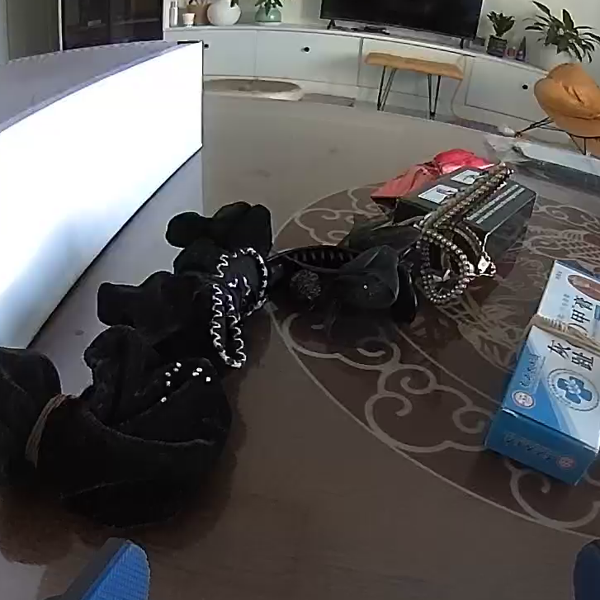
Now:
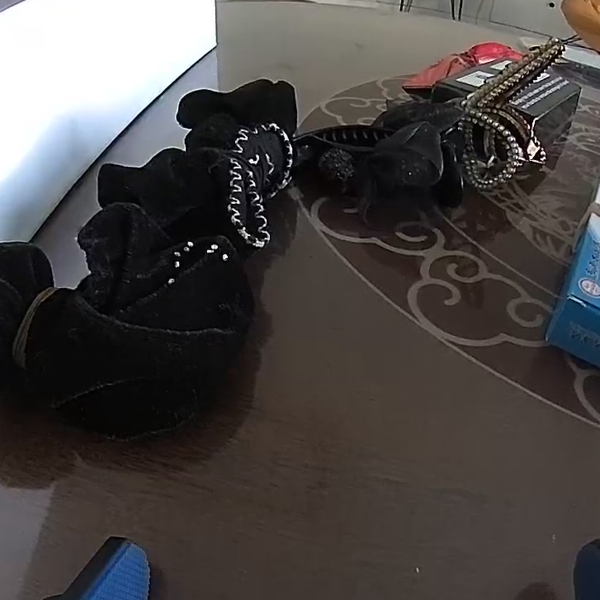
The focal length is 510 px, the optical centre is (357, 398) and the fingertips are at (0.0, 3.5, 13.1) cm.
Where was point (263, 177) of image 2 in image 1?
[241, 299]
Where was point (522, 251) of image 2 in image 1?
[470, 361]
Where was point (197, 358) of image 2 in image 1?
[184, 464]
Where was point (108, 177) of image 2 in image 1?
[106, 297]
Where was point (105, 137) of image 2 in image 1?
[98, 241]
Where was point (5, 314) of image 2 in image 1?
[19, 416]
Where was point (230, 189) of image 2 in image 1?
[212, 314]
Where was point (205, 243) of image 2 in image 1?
[191, 366]
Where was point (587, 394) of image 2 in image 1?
[521, 490]
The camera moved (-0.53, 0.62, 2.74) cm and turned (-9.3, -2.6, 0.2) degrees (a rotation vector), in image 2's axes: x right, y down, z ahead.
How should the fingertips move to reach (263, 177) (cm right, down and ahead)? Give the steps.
Same point in image 1: (241, 299)
Lens distortion: too large to triangulate
Estimated depth: about 17.2 cm
Right of the camera: about -3.4 cm
Down from the camera: about -8.1 cm
Offset = (right, down, depth) - fingertips = (-3.4, -8.1, 17.2) - (0.0, 3.5, 13.1) = (-3.4, -11.6, 4.1) cm
Between the fingers? no
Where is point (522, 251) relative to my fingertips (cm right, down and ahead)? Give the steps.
Same point in image 1: (470, 361)
Lens distortion: too large to triangulate
Estimated depth: about 19.4 cm
Right of the camera: about 6.7 cm
Down from the camera: about -6.0 cm
Offset = (right, down, depth) - fingertips = (6.7, -6.0, 19.4) - (0.0, 3.5, 13.1) = (6.7, -9.5, 6.3) cm
Between the fingers? no
